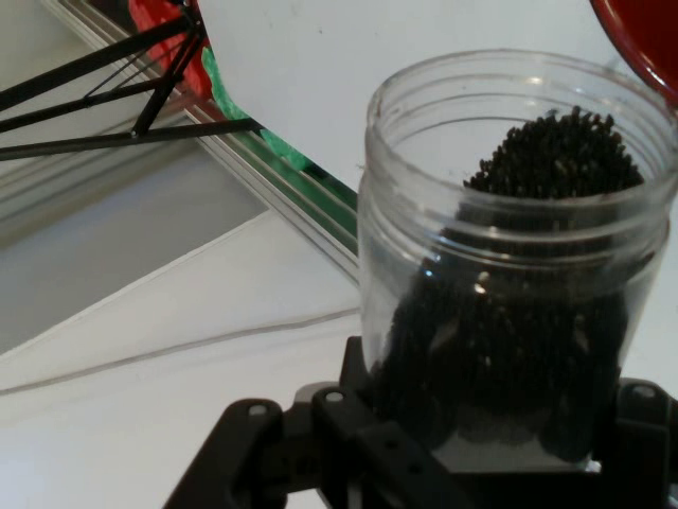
Q1. From this vantage point, how far off is the point at (64, 94) (centimeters)? A rough figure will do.
A1. 118

Q2. Measure the straight-line distance from the point at (43, 36) to the point at (367, 57). [centimeters] A rough figure will do.
A2. 125

Q3. Does the point at (101, 154) appear deeper in the image than the point at (248, 73)?
A3. Yep.

Q4. Depth estimate for the point at (43, 36), please. [centimeters] A rough figure will do.
A4. 148

Q5. I'm trying to figure out if the point at (254, 309) or the point at (367, 57) is closer to the camera. Which?
A5. point at (367, 57)

